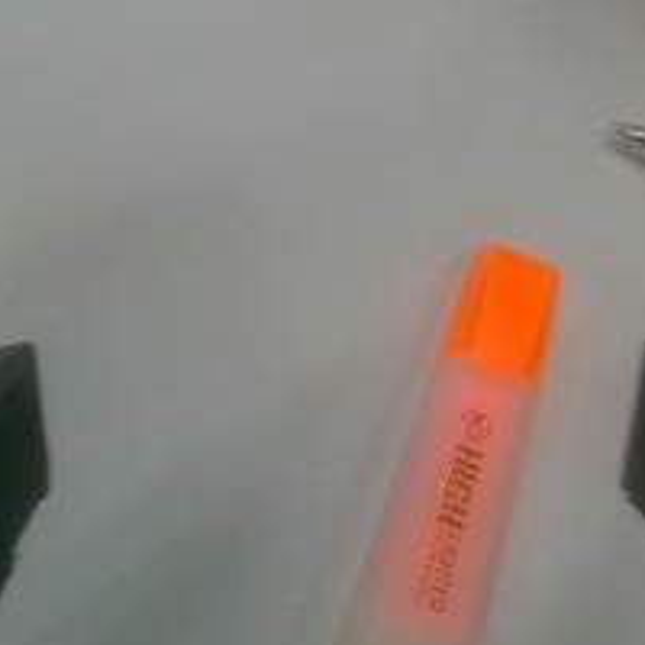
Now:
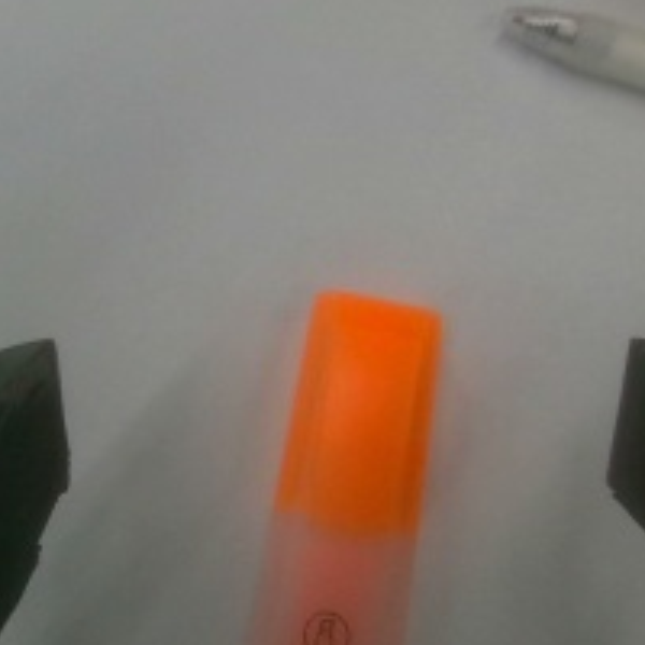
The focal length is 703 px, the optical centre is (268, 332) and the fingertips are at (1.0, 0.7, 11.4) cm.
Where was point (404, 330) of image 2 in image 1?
[538, 272]
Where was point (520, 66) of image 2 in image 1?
[619, 163]
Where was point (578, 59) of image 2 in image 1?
out of view
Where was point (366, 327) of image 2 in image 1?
[513, 264]
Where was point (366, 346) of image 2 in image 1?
[513, 273]
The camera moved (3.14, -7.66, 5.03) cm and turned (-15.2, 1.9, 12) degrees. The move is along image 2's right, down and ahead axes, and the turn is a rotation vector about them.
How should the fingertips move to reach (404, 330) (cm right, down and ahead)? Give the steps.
Match in image 1: (538, 272)
Lens distortion: small
With the camera's turn undone = (538, 272) rotated by (15.2, -1.9, -12) degrees = (490, 21)
Shift in y = 21 − 330 = -309 px
Pixels from centre = 21 − 332 = -311 px
Depth = (focal length × move down − pixels from centre × move ahead) ÷ shift = (703 × (-7.66) − (-311) × 5.03) ÷ (-309) = (-5384.98 − (-1564.33)) ÷ (-309) = -3820.65 ÷ (-309) = 12.4 cm
Right of the camera = (x − centre x) × depth ÷ focal length = (404 − 268) × 12.4 ÷ 703 = 2.4 cm
Down from the camera = (y − centre y) × depth ÷ focal length = (330 − 332) × 12.4 ÷ 703 = 0.0 cm
From the fingertips = (right, down, depth) − fingertips = (2.4, 0.0, 12.4) − (1.0, 0.7, 11.4) = (1.4, -0.7, 1.0) cm
Between the fingers? maybe
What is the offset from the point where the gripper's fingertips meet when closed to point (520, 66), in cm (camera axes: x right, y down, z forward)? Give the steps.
Match in image 1: (619, 163)
Lens distortion: small
With the camera's turn undone = (619, 163) rotated by (15.2, -1.9, -12) degrees = (563, -126)
Shift in y = -126 − 66 = -192 px
Pixels from centre = -126 − 332 = -458 px
Depth = (focal length × move down − pixels from centre × move ahead) ÷ shift = (703 × (-7.66) − (-458) × 5.03) ÷ (-192) = (-5384.98 − (-2303.74)) ÷ (-192) = -3081.24 ÷ (-192) = 16.0 cm
Right of the camera = (x − centre x) × depth ÷ focal length = (520 − 268) × 16.0 ÷ 703 = 5.7 cm
Down from the camera = (y − centre y) × depth ÷ focal length = (66 − 332) × 16.0 ÷ 703 = -6.1 cm
From the fingertips = (right, down, depth) − fingertips = (5.7, -6.1, 16.0) − (1.0, 0.7, 11.4) = (4.7, -6.8, 4.6) cm
Between the fingers? no
